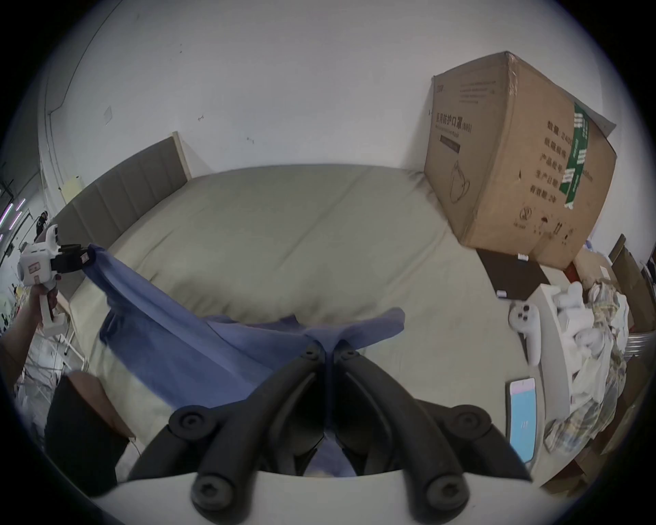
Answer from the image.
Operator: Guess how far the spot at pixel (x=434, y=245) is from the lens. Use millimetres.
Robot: 465mm.
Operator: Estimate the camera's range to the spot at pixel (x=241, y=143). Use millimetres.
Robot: 878mm.
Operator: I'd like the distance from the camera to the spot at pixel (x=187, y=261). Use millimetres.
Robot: 462mm.
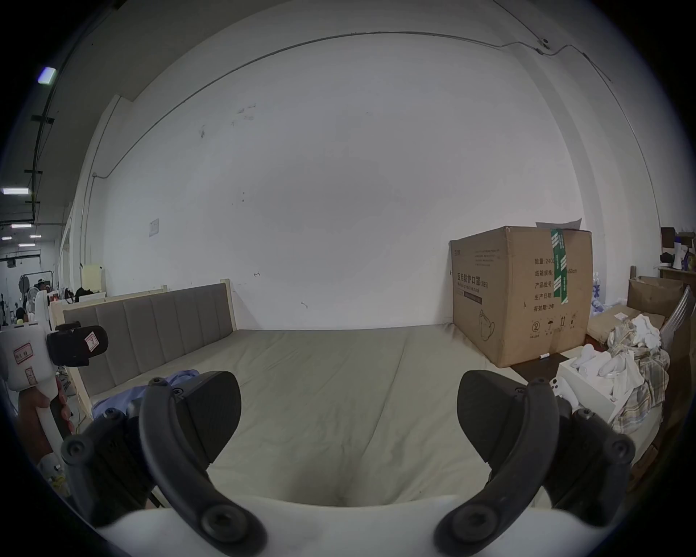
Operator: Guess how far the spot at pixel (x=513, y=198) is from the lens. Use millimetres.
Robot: 1028mm.
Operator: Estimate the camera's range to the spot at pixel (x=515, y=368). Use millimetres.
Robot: 529mm.
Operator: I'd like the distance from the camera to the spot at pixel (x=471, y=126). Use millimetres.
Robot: 1018mm.
